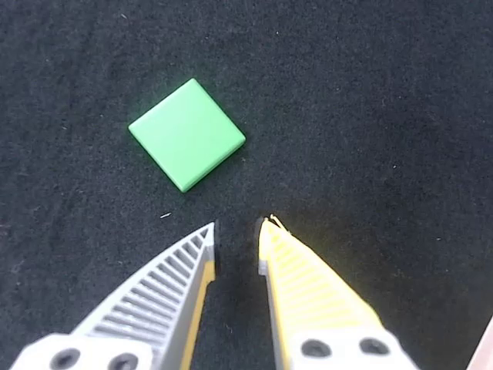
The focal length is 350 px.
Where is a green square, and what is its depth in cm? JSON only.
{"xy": [188, 132], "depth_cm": 14.0}
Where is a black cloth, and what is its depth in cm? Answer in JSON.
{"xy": [401, 115], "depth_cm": 15.8}
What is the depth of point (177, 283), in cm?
9.7
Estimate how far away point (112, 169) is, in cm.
14.3
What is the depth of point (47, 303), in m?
0.135
